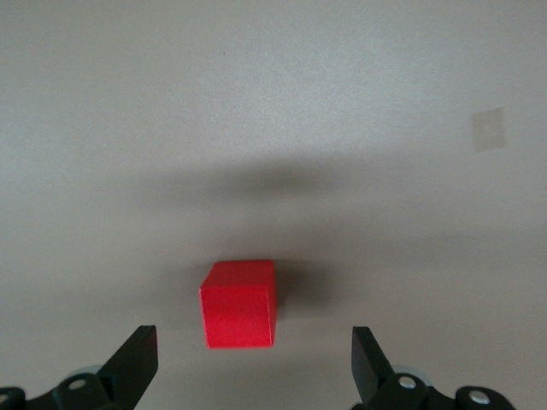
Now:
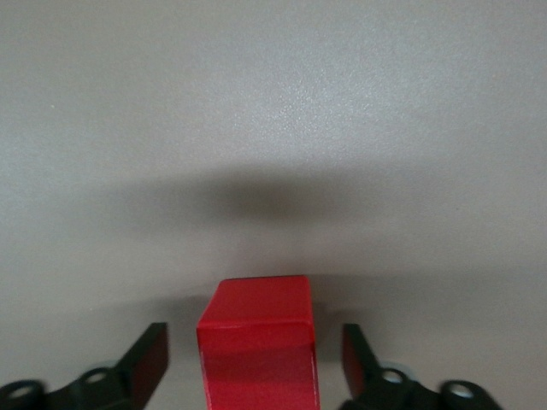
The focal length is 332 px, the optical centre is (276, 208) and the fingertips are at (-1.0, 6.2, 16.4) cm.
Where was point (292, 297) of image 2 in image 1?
[261, 272]
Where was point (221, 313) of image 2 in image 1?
[216, 280]
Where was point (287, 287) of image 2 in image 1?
[259, 266]
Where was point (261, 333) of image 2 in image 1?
[239, 293]
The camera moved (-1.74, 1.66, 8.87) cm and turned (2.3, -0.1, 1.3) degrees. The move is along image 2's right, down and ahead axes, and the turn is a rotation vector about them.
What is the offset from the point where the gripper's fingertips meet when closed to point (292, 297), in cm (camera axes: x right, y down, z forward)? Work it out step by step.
Match in image 1: (261, 272)
Lens distortion: small
Without the rotation = (261, 272) rotated by (-2.3, 0.1, -1.3) degrees = (263, 286)
Parallax in x = 263 - 292 = -29 px
Pixels from centre = 263 - 276 = -13 px
Depth = (focal length * move right - pixels from centre * move ahead) / parallax = (332 * (-1.74) - (-13) * 8.87) / (-29) = (-577.68 - (-115.31)) / (-29) = -462.37 / (-29) = 15.9 cm
Right of the camera = (x - centre x) * depth / focal length = (292 - 276) * 15.9 / 332 = 0.8 cm
Down from the camera = (y - centre y) * depth / focal length = (297 - 208) * 15.9 / 332 = 4.3 cm
Offset = (right, down, depth) - fingertips = (0.8, 4.3, 15.9) - (-1.0, 6.2, 16.4) = (1.8, -1.9, -0.5) cm
Between the fingers? no
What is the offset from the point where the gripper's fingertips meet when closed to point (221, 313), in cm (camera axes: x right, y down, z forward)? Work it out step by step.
Match in image 1: (216, 280)
Lens distortion: small, but the shift is too small to rely on once the turn is undone
Depth by eye ≈ 14.8 cm
Right of the camera = (x - centre x) * depth / focal length = (221 - 276) * 14.8 / 332 = -2.5 cm
Down from the camera = (y - centre y) * depth / focal length = (313 - 208) * 14.8 / 332 = 4.7 cm
Offset = (right, down, depth) - fingertips = (-2.5, 4.7, 14.8) - (-1.0, 6.2, 16.4) = (-1.5, -1.5, -1.6) cm
Between the fingers? maybe
